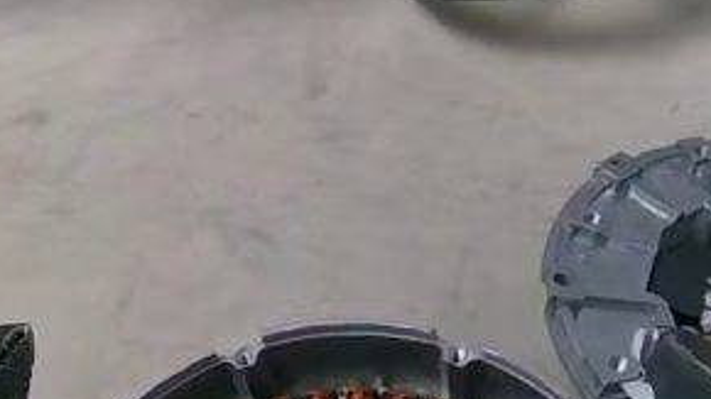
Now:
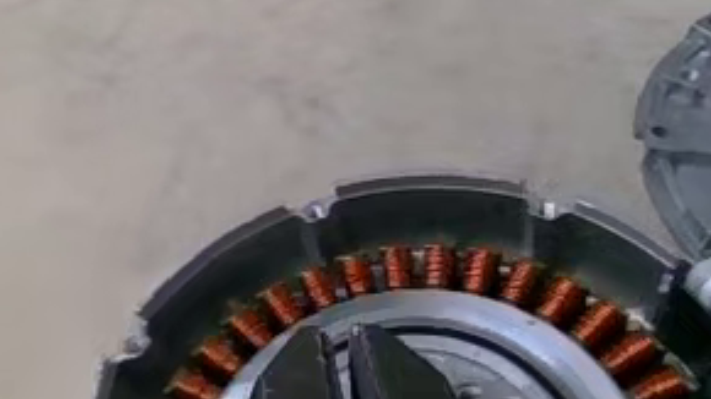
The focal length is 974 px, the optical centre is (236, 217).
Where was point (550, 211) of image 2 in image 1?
[461, 357]
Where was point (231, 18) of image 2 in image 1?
[177, 147]
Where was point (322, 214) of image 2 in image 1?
[251, 360]
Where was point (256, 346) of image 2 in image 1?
out of view
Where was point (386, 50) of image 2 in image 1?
[321, 180]
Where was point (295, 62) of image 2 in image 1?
[236, 192]
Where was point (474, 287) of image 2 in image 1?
out of view
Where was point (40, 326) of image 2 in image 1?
out of view
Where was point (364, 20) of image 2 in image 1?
[301, 150]
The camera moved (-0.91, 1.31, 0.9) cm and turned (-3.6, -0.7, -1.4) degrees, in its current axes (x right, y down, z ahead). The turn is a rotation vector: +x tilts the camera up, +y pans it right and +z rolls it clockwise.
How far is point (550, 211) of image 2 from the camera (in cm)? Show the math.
In image 1: (461, 357)
Lens distortion: small
With the camera's turn undone = (461, 357) rotated by (3.6, 0.7, 1.4) degrees = (469, 301)
Shift in y = 301 - 211 = 90 px
Pixels from centre = 301 - 217 = 84 px
Depth = (focal length * move down - pixels from centre * move ahead) / shift = (974 * 1.31 - 84 * 0.9) / 90 = (1275.94 - 75.6) / 90 = 1200.34 / 90 = 13.3 cm
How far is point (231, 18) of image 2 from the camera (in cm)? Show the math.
In image 1: (177, 147)
Lens distortion: small
With the camera's turn undone = (177, 147) rotated by (3.6, 0.7, 1.4) degrees = (191, 84)
Shift in y = 84 - 18 = 66 px
Pixels from centre = 84 - 217 = -133 px
Depth = (focal length * move down - pixels from centre * move ahead) / shift = (974 * 1.31 - (-133) * 0.9) / 66 = (1275.94 - (-119.7)) / 66 = 1395.64 / 66 = 21.1 cm
